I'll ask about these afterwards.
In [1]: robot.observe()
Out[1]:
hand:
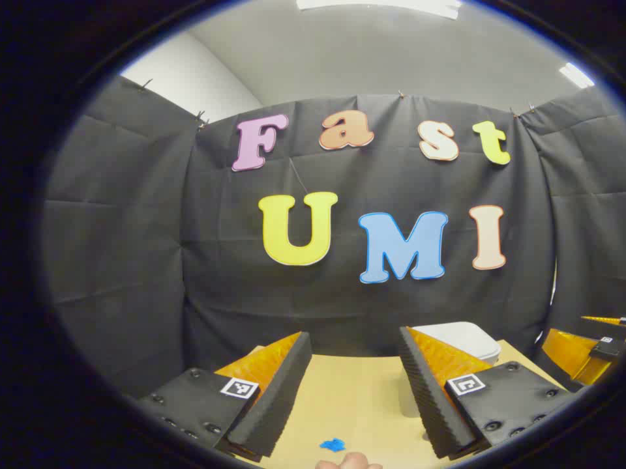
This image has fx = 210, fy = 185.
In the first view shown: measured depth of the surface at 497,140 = 56 cm.
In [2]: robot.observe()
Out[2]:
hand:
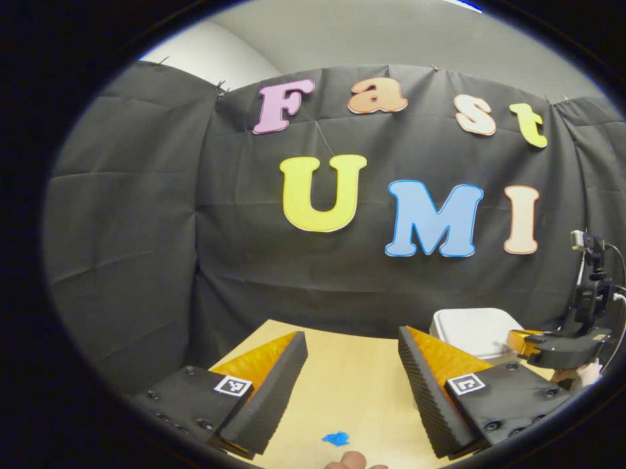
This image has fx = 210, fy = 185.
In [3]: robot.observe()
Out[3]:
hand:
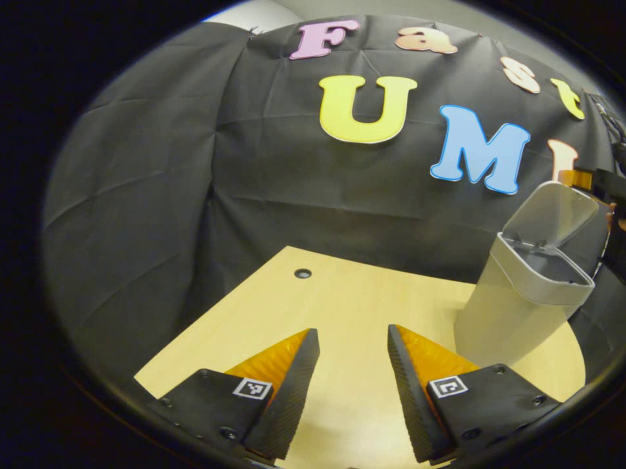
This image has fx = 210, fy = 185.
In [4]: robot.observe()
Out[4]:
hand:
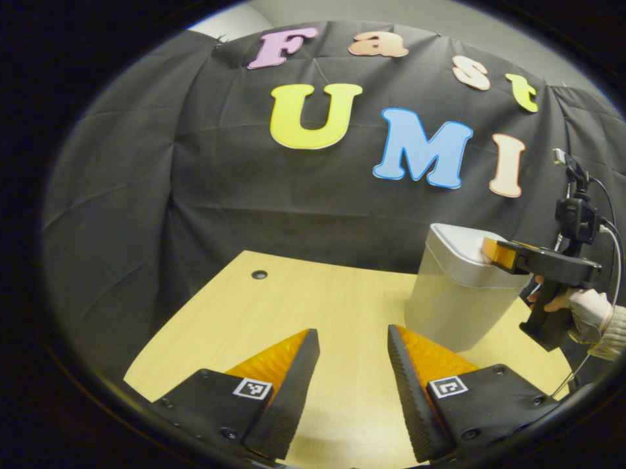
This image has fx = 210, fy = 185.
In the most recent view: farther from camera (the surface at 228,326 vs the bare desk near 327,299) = The bare desk near 327,299.
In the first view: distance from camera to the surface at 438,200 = 71 cm.
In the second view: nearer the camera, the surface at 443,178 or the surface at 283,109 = The surface at 443,178.
